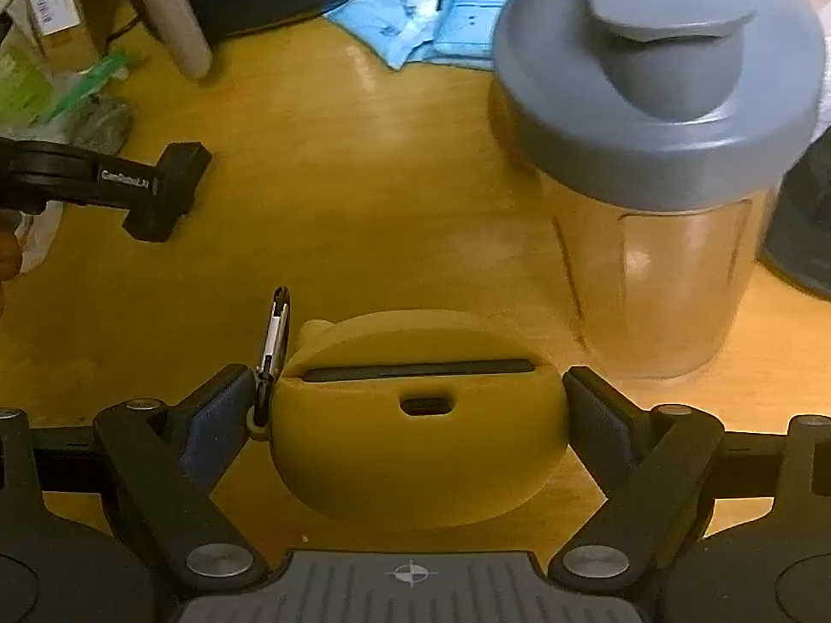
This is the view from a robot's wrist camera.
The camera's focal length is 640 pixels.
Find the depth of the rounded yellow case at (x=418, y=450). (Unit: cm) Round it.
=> About 11 centimeters.
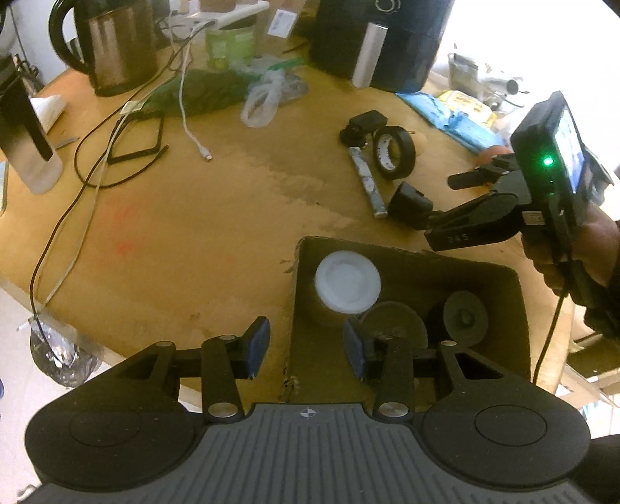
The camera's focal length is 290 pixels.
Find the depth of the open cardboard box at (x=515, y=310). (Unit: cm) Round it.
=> About 23 centimeters.
